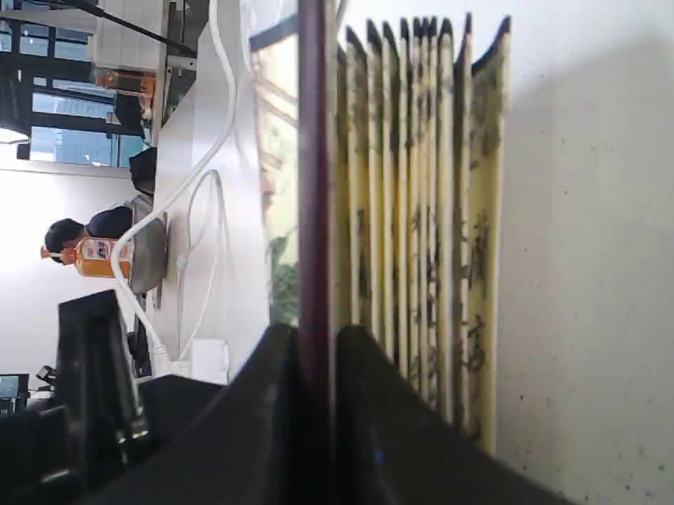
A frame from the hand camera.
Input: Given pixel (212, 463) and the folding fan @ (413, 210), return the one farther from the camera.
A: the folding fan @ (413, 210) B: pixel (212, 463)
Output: A: the folding fan @ (413, 210)
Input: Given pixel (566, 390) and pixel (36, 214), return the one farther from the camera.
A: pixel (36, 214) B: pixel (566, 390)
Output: A: pixel (36, 214)
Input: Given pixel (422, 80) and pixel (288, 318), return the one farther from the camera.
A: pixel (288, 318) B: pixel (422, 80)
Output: B: pixel (422, 80)
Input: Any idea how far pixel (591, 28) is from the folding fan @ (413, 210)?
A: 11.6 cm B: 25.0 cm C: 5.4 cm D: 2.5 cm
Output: C: 5.4 cm
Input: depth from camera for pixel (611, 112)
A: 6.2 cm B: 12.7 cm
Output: B: 12.7 cm
